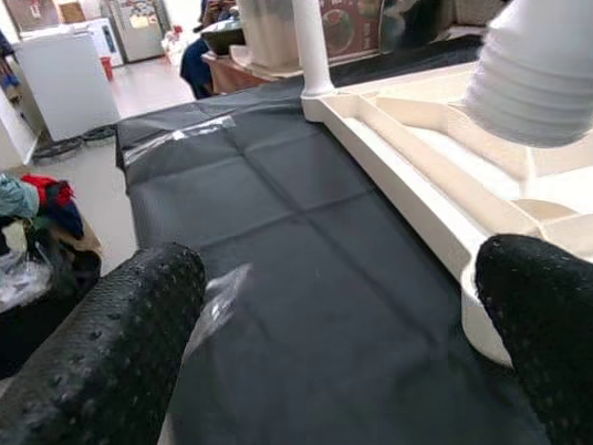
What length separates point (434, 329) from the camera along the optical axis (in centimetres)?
25.8

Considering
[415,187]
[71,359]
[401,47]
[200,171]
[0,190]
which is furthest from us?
[0,190]

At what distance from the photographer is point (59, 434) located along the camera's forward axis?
55 millimetres

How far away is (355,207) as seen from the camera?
15.34 inches

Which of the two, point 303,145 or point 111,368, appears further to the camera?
point 303,145

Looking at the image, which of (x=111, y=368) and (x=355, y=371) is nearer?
(x=111, y=368)

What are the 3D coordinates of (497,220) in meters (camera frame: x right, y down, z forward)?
(0.139, -0.001, 0.307)

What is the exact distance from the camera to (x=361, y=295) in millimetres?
292

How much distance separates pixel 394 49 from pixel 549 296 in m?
0.969

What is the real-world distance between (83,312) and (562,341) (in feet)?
0.247

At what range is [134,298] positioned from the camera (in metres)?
0.075

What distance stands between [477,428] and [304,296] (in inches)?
5.18

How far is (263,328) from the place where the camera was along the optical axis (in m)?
0.278

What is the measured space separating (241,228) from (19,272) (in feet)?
3.730

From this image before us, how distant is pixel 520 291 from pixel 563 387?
19 mm

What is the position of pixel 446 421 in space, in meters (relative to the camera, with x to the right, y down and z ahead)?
(0.070, 0.092, 0.208)

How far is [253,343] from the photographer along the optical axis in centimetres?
26.8

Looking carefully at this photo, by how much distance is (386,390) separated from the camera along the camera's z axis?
0.228 metres

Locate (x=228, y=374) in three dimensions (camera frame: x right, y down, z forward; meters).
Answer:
(-0.037, 0.084, 0.251)

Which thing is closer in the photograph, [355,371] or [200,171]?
[355,371]

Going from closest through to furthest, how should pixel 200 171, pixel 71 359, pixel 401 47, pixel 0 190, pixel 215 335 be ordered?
pixel 71 359, pixel 215 335, pixel 200 171, pixel 401 47, pixel 0 190

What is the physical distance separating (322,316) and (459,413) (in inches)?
3.86

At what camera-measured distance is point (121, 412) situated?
0.064 meters
